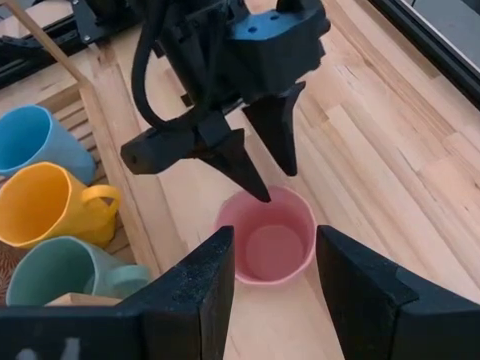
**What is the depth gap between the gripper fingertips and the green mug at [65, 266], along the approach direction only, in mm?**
Around 173 mm to go.

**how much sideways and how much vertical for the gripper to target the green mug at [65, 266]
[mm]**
Just 192 mm left and 134 mm down.

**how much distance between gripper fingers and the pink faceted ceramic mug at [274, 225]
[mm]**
Looks like 253 mm.

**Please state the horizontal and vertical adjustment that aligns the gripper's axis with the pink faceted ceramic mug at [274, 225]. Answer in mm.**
Go 16 mm right and 115 mm down.

